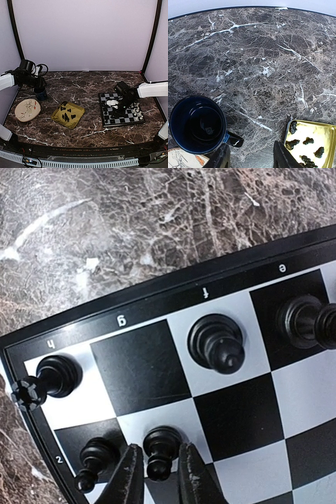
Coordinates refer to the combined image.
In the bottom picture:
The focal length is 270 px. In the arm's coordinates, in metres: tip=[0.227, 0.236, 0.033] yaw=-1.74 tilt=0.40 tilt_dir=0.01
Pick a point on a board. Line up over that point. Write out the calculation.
Board: at (144, 367)
Where the gripper would land: (164, 429)
Error right in the image ≈ -0.007 m
Error up in the image ≈ 0.033 m
Image right, in the arm's axes = (cos(yaw), sin(yaw)) = (cos(-1.74), sin(-1.74)) = (-0.168, -0.986)
Image up, in the arm's axes = (-sin(yaw), cos(yaw)) = (0.986, -0.168)
Move = error right × image right + error up × image up = -0.007 × (-0.168, -0.986) + 0.033 × (0.986, -0.168) = (0.034, 0.001) m
New position = tip + move = (0.227, 0.236) + (0.034, 0.001) = (0.261, 0.237) m
Length of the move = √(0.034² + 0.001²) = 0.034 m
Lined up before the move (within 0.02 m)? 0.034 ≥ 0.02, so no
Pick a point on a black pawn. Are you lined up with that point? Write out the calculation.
Black pawn: at (160, 448)
Where the gripper would land: (164, 429)
Error right in the image ≈ 0.000 m
Error up in the image ≈ 0.007 m (measured in the arm's xy plane; from this camera angle, the point appears below the landing spot)
Image right, in the arm's axes = (cos(yaw), sin(yaw)) = (cos(-1.74), sin(-1.74)) = (-0.168, -0.986)
Image up, in the arm's axes = (-sin(yaw), cos(yaw)) = (0.986, -0.168)
Move = error right × image right + error up × image up = 0.000 × (-0.168, -0.986) + 0.007 × (0.986, -0.168) = (0.007, -0.001) m
New position = tip + move = (0.227, 0.236) + (0.007, -0.001) = (0.234, 0.235) m
Length of the move = √(0.007² + (-0.001)²) = 0.007 m
Lined up (within 0.02 m)? 0.007 < 0.02, so yes
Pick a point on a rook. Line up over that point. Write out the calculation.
Rook: at (55, 377)
Where the gripper would land: (164, 429)
Error right in the image ≈ -0.040 m
Error up in the image ≈ 0.031 m
Image right, in the arm's axes = (cos(yaw), sin(yaw)) = (cos(-1.74), sin(-1.74)) = (-0.168, -0.986)
Image up, in the arm's axes = (-sin(yaw), cos(yaw)) = (0.986, -0.168)
Move = error right × image right + error up × image up = -0.040 × (-0.168, -0.986) + 0.031 × (0.986, -0.168) = (0.037, 0.034) m
New position = tip + move = (0.227, 0.236) + (0.037, 0.034) = (0.264, 0.270) m
Length of the move = √(0.037² + 0.034²) = 0.050 m
Lined up before the move (within 0.02 m)? 0.050 ≥ 0.02, so no
